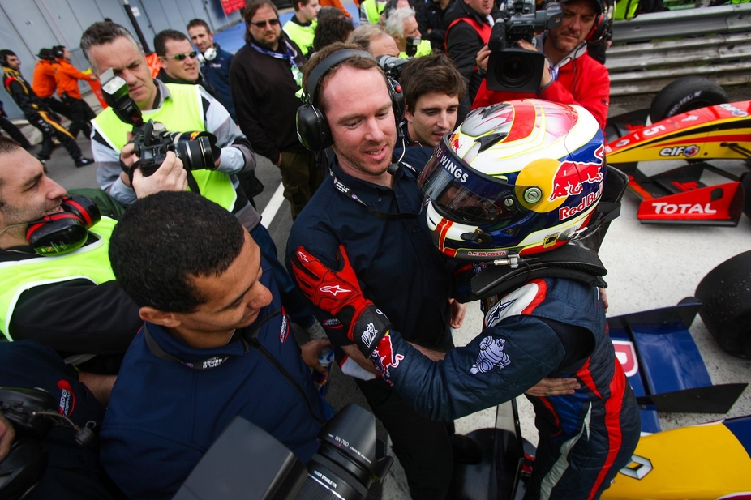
In this image, the depth of the racing helmet located at (513, 181) is roughly 30.0 inches.
To fit around the camera with telephoto lens located at (157, 134), the fingers should spread 6.0 inches.
For the black headphones located at (315, 117), the width is 8.5 inches.
The real-world width of the racing helmet located at (513, 181) is close to 11.0 inches.
